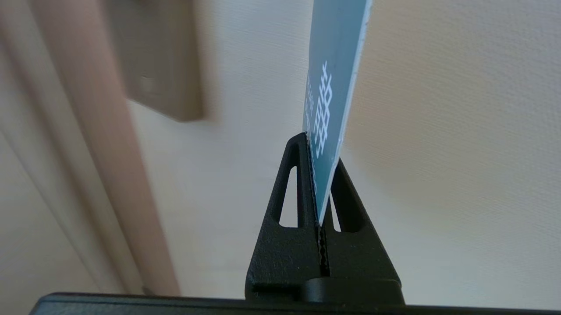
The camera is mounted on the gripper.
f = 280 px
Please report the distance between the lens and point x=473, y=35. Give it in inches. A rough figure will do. Roughly 4 in.
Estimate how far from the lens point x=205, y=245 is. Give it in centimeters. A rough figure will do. Point x=205, y=245 sits about 34 cm away.
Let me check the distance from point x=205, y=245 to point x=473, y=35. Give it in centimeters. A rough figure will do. Somewhere around 32 cm.
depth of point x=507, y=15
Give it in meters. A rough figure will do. Depth: 0.09 m.
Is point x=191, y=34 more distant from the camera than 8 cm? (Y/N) Y
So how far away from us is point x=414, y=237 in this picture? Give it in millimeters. Approximately 152 mm.
